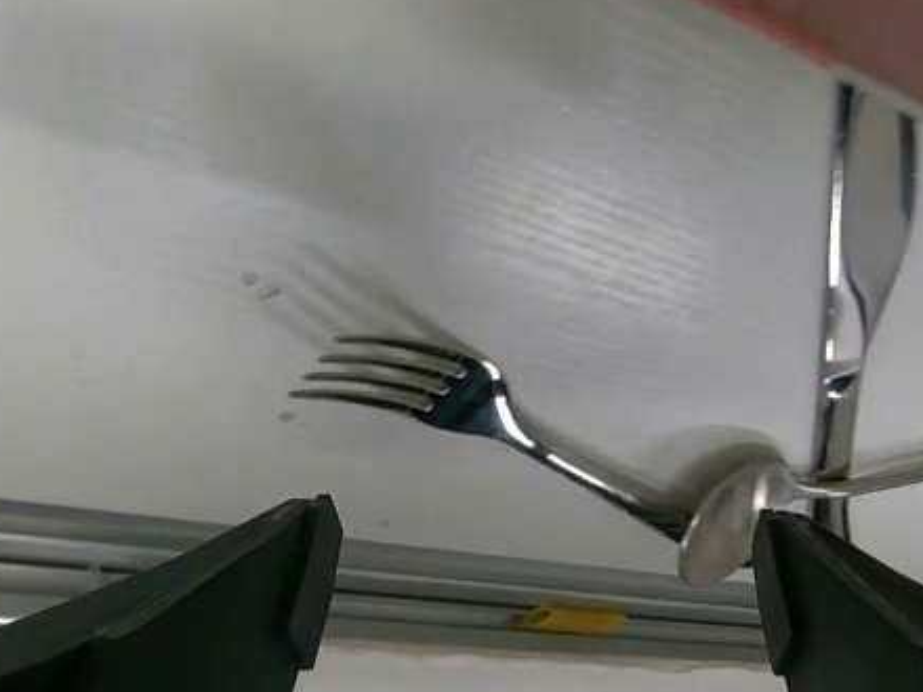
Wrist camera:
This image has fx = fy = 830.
how much to nudge the hand left or right for the fork seen at x=450, y=390
Estimate: 2.8 cm to the left.
Along the viewing direction, how far away is the fork seen at x=450, y=390?
22.4 cm, roughly.
